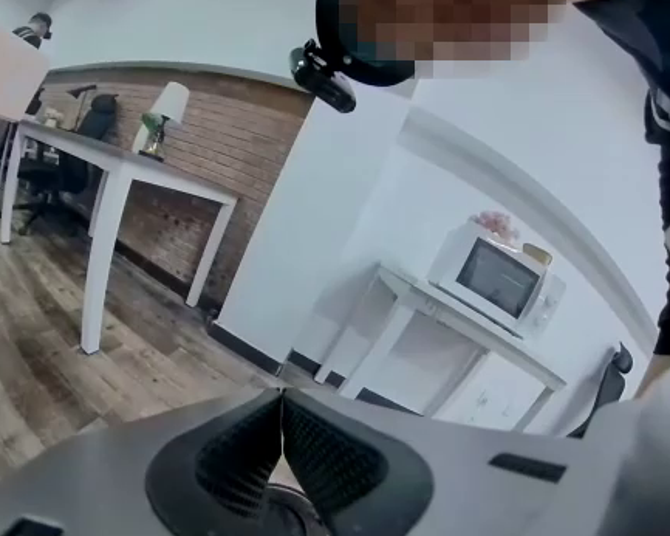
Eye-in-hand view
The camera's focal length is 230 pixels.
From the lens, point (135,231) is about 50 in away.
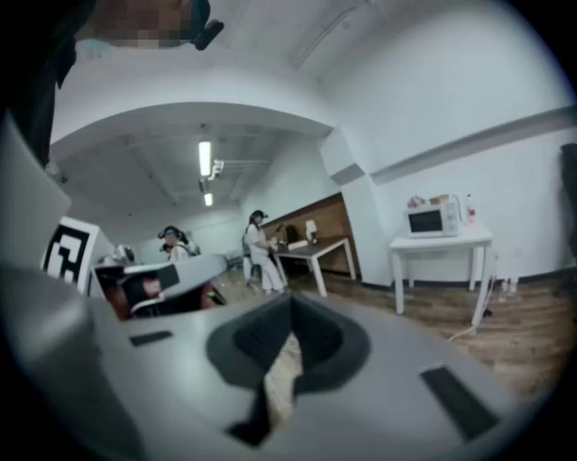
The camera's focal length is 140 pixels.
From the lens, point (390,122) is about 39 in away.
